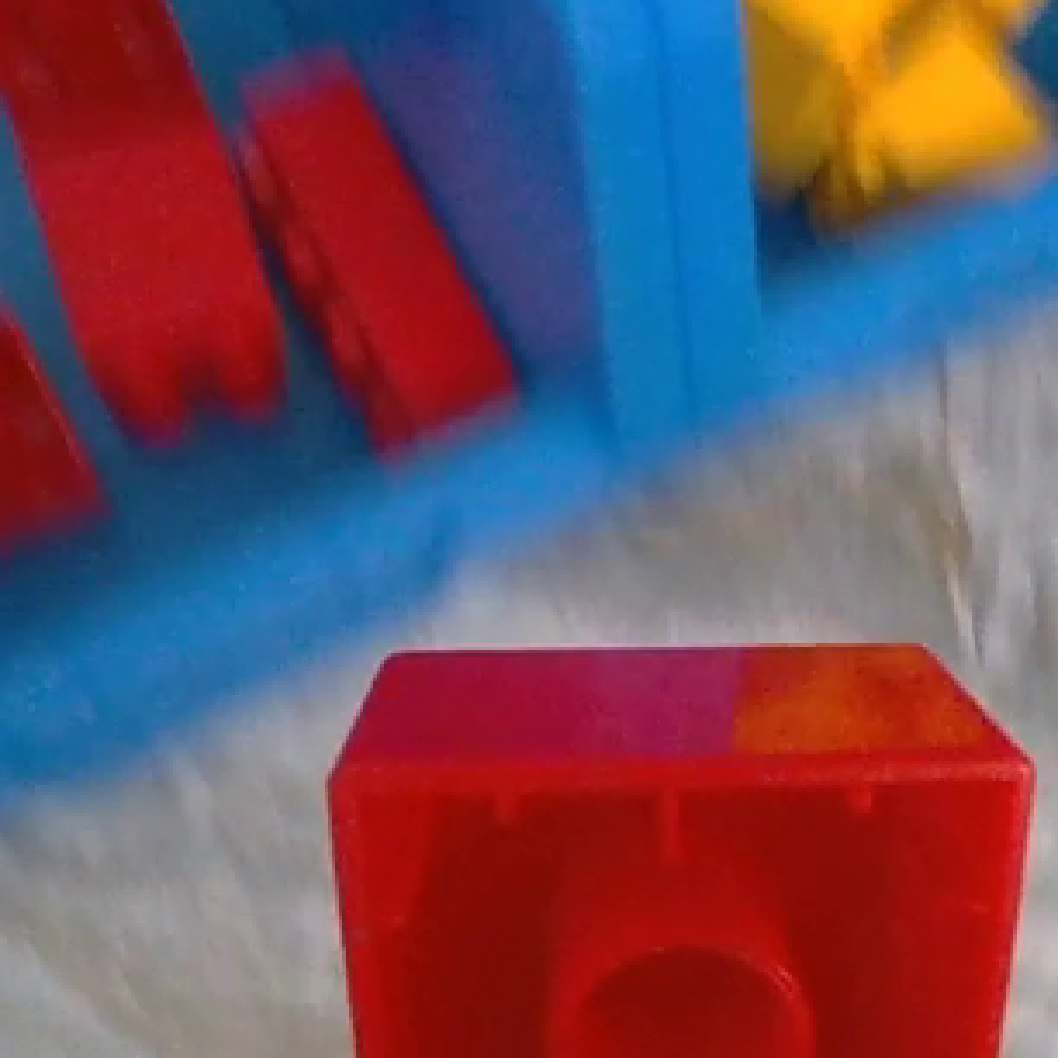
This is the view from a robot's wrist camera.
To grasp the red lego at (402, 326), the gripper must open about 2.6 cm.
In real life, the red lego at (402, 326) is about 6.7 cm long.
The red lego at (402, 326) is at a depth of 22.5 cm.
